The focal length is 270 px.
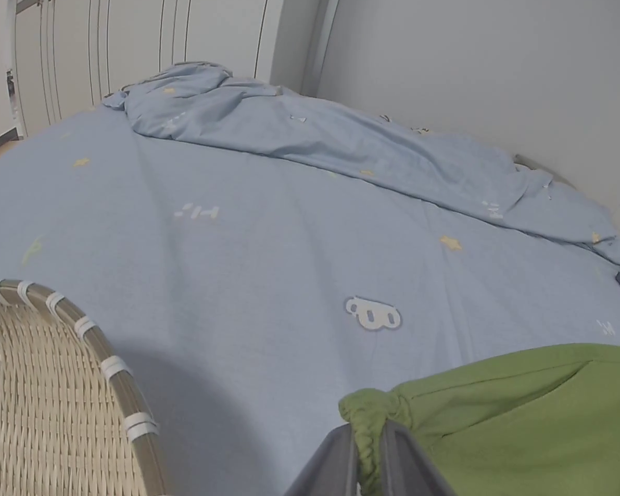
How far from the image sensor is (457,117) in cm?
120.3

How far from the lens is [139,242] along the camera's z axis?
25.5 centimetres

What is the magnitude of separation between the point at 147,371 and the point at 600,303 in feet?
2.087

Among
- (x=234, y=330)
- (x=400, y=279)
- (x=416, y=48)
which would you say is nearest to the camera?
(x=234, y=330)

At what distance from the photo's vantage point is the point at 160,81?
0.596 metres

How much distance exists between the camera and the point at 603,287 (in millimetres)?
342

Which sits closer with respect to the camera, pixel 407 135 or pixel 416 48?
pixel 407 135

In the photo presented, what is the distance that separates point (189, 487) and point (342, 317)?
16.3 cm

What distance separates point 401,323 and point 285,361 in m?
0.107

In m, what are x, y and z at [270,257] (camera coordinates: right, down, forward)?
(-0.038, 0.009, 0.263)

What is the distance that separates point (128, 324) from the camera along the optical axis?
185mm

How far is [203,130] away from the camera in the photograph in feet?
1.524

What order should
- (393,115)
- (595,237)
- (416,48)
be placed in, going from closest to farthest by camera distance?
(595,237)
(416,48)
(393,115)

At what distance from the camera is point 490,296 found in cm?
26.3

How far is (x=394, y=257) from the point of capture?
0.292 meters

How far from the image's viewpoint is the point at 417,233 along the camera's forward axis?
33.8 centimetres

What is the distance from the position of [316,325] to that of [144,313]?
13.6 cm

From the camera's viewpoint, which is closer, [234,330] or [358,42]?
[234,330]

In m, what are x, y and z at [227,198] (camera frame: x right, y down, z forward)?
(-0.102, -0.062, 0.337)

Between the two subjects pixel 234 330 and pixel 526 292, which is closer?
pixel 234 330

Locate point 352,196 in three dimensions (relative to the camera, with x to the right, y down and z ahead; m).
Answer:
(0.059, -0.075, 0.386)

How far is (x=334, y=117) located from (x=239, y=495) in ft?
1.874

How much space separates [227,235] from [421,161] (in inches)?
14.69
